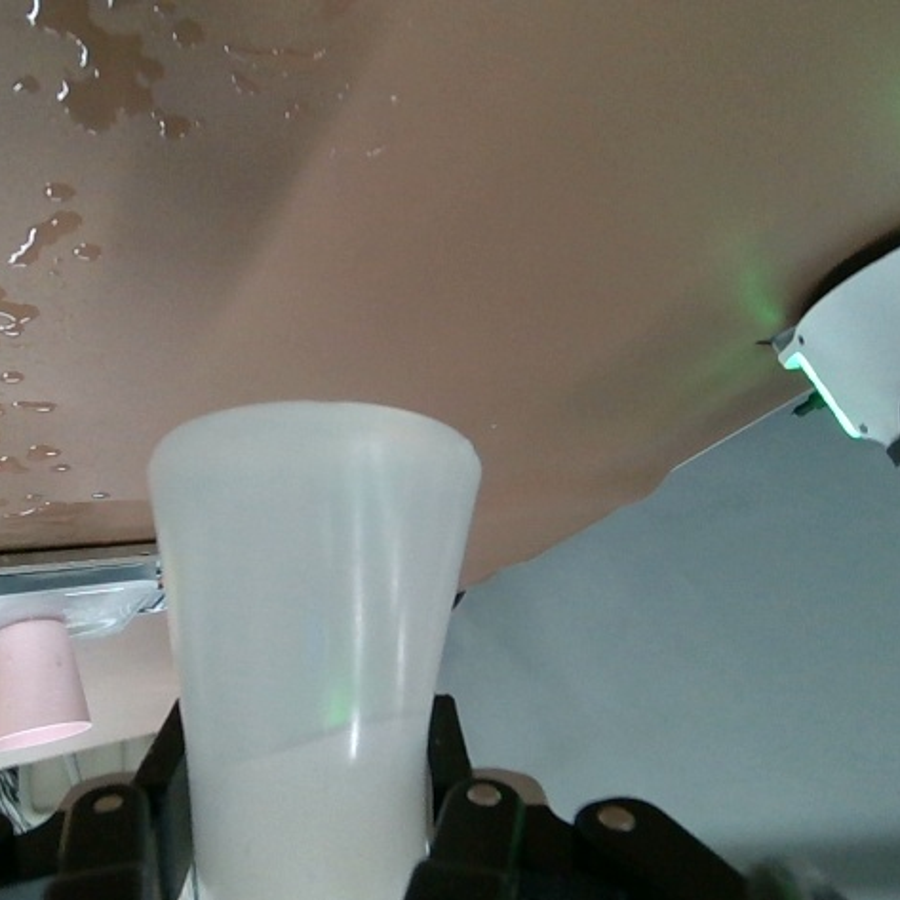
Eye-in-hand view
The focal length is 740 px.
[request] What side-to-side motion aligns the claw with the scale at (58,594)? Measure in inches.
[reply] I'd say 8.3 in left.
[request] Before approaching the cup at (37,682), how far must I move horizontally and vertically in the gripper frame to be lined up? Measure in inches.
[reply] Move the gripper 8.9 in left and 5.7 in down.
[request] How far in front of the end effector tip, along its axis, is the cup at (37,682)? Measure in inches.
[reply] About 14.1 in, forward only.
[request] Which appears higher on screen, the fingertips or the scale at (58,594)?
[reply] In the image, the scale at (58,594) appears higher than the fingertips.
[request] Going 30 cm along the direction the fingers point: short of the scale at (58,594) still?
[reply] Yes.
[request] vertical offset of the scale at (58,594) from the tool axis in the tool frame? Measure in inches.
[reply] You'd move 3.3 in down.
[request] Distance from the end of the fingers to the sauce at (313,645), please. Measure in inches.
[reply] About 2.1 in from the sauce at (313,645).
